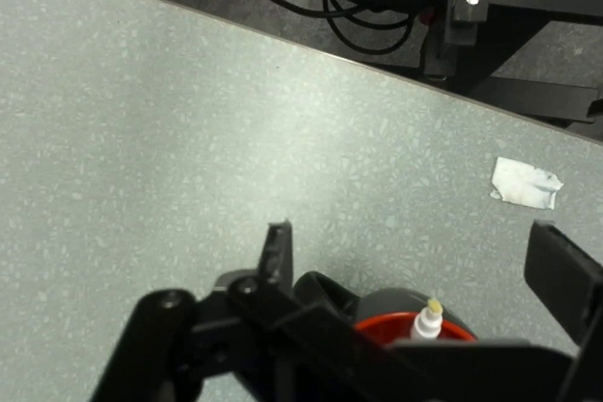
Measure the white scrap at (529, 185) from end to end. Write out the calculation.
Physical size ≈ 3.9 cm
Opposite edges: (492, 175), (556, 193)
Apparent size = √((556 - 492)² + (193 - 175)²) = 66 px
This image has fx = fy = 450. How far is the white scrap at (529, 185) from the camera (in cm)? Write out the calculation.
Depth = focal length · physical size / apparent size = 450 · 3.9 / 66 = 26.6 cm
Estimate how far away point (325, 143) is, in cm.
29.1
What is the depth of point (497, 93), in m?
0.939
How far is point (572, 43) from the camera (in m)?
0.939
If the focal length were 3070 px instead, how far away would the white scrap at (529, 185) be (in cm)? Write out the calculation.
Depth = focal length · physical size / apparent size = 3070 · 3.9 / 66 = 181.4 cm
